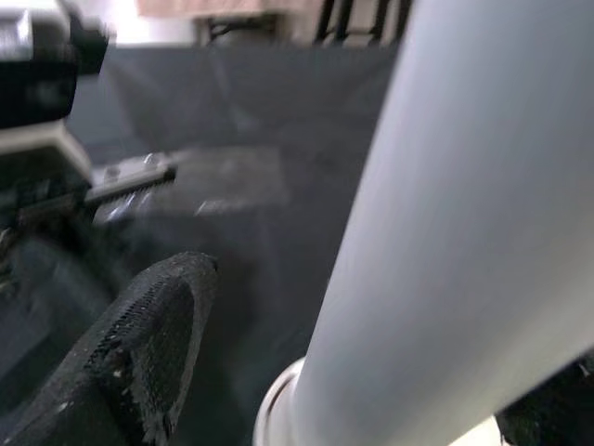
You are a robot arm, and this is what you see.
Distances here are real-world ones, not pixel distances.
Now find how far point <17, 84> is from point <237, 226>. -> 129 millimetres
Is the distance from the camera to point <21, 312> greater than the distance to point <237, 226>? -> no
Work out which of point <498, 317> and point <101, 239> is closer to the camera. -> point <498, 317>
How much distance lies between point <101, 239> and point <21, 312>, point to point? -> 42 millimetres
